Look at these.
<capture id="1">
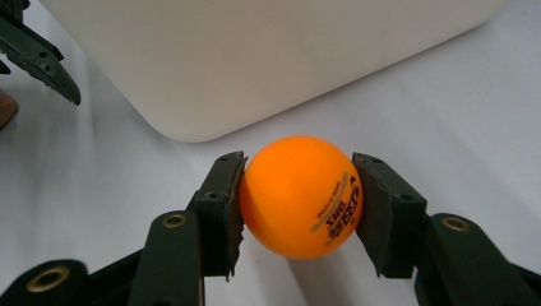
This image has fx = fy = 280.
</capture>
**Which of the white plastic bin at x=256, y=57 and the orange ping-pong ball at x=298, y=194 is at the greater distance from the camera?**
the white plastic bin

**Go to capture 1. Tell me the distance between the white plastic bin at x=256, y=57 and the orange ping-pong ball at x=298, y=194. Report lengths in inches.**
3.2 in

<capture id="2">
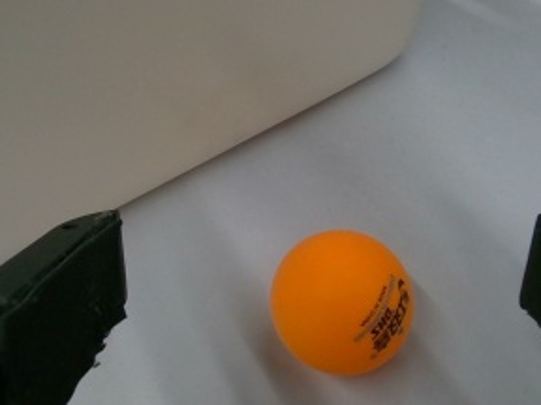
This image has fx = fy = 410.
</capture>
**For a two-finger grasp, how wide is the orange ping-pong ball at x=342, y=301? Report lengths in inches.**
1.5 in

